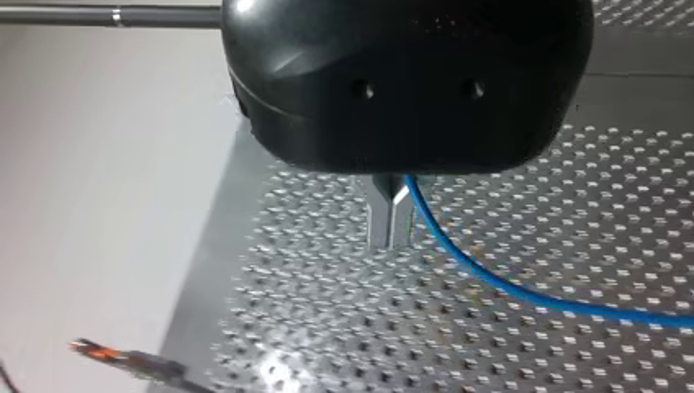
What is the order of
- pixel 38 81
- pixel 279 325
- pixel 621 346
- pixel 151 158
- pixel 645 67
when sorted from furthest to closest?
pixel 38 81
pixel 151 158
pixel 645 67
pixel 279 325
pixel 621 346

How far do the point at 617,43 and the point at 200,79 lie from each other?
0.457 metres

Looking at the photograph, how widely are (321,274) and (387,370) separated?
0.099 m

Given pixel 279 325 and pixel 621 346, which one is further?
pixel 279 325

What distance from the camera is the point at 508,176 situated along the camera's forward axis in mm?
448

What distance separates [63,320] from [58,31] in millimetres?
441

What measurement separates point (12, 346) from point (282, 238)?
10.35 inches

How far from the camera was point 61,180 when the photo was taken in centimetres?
53.8

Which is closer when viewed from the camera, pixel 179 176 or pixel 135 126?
pixel 179 176

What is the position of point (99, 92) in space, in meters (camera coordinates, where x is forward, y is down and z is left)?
(0.601, -0.144, 0.305)

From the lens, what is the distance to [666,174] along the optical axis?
424 millimetres

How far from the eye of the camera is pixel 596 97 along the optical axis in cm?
47.3

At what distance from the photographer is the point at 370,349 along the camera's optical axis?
0.392 meters

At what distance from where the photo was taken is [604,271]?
39.3cm

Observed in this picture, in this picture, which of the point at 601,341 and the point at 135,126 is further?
the point at 135,126

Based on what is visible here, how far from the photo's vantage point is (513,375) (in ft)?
1.202

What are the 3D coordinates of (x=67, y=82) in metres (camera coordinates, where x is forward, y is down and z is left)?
(0.621, -0.161, 0.354)

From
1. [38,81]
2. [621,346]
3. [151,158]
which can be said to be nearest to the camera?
[621,346]

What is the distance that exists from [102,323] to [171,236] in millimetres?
96

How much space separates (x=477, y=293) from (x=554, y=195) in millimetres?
114

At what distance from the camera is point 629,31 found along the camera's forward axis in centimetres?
50.5

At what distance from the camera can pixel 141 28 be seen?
2.204ft

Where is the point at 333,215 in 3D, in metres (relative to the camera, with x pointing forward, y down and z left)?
(0.457, 0.003, 0.018)
